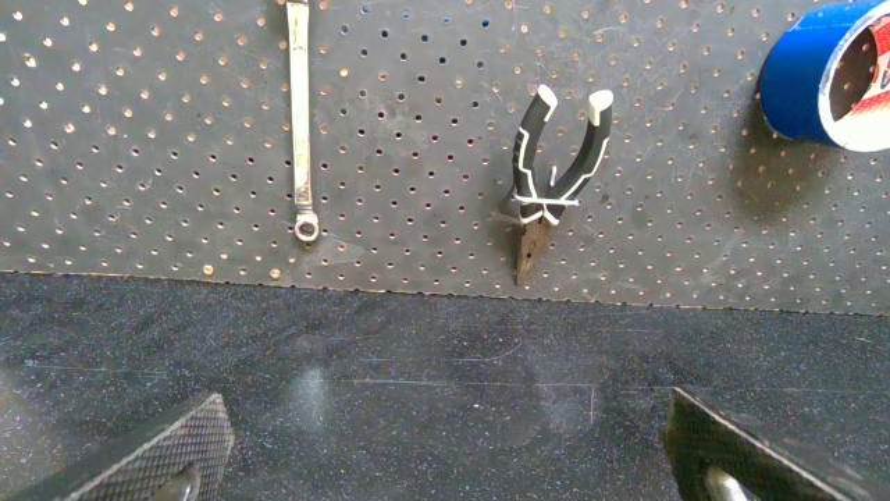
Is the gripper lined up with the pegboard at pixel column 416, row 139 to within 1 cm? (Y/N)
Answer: N
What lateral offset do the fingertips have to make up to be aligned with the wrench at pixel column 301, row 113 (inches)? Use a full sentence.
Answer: The lateral shift required before the jaws line up with the wrench at pixel column 301, row 113 is 4.3 in left.
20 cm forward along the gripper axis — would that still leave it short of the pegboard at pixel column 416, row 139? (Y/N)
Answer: Y
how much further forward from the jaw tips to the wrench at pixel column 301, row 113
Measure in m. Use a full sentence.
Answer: The fingertips would come level with the wrench at pixel column 301, row 113 after a forward move of 0.248 m.
